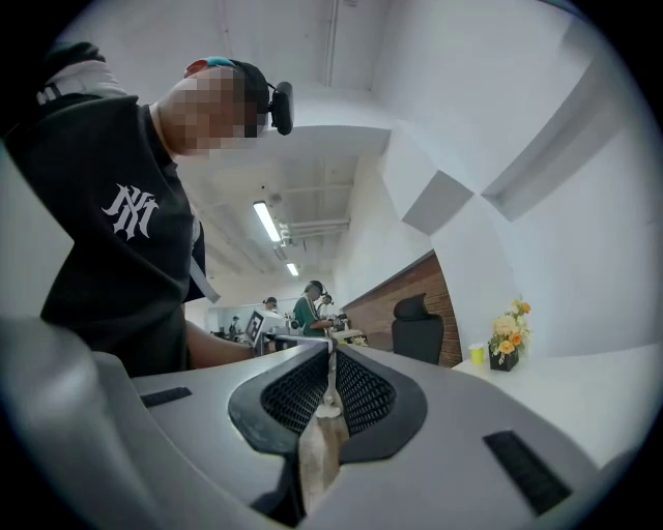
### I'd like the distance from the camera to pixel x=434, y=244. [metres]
0.87

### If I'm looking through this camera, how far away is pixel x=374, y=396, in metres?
0.07

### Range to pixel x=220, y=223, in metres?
2.91

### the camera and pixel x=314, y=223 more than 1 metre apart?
yes

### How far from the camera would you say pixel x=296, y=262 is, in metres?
4.61

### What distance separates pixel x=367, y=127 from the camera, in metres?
0.79

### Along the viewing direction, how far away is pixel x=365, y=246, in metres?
2.23

